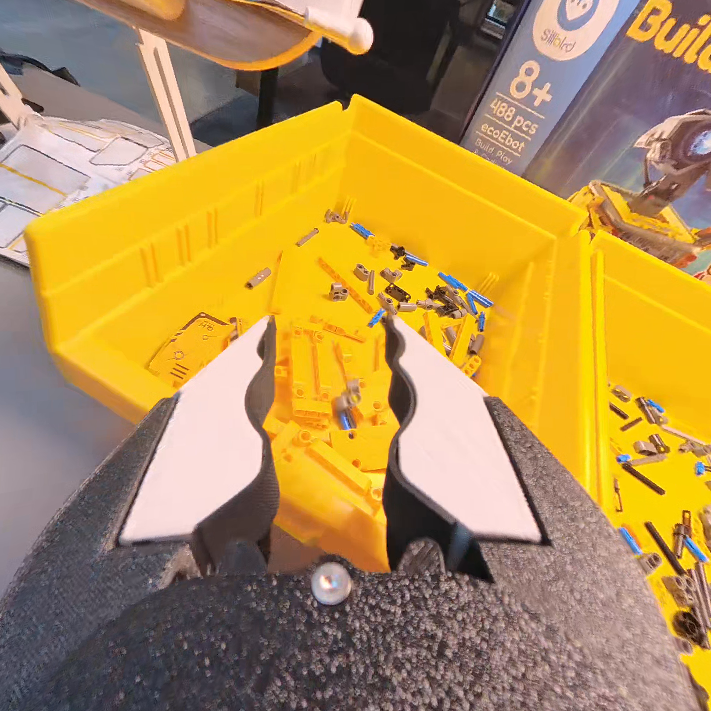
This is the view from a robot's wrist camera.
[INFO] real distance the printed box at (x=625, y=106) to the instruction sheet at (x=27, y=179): 0.418 m
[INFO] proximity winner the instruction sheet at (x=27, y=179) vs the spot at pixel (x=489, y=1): the instruction sheet at (x=27, y=179)
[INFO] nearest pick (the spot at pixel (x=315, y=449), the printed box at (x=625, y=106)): the spot at pixel (x=315, y=449)
